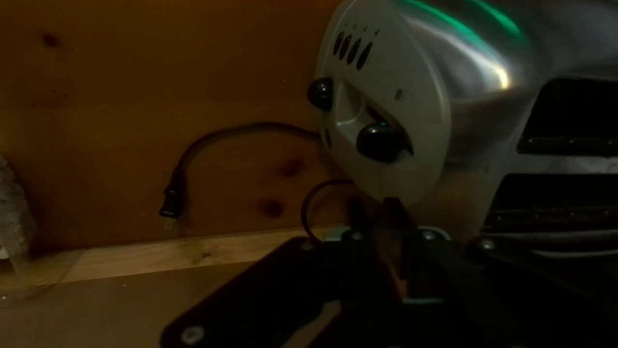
> Determine the physical width of the lever. (in centimeters) Answer in a sentence.
Width-wise, the lever comes in at 2.3 centimeters.
> What would you say the width of the black dial is? (in centimeters) Answer in a sentence.
The real width of the black dial is roughly 1.9 centimeters.
> quick check: the lever or the black dial closer to cam? Answer in a sentence.
Of the lever and the black dial, the camera is closer to the lever.
> Please determine how far apart the lever at (381, 142) and the black dial at (321, 94) are. (in centimeters) Answer in a sentence.
The distance separating the lever and the black dial is roughly 8.5 centimeters.
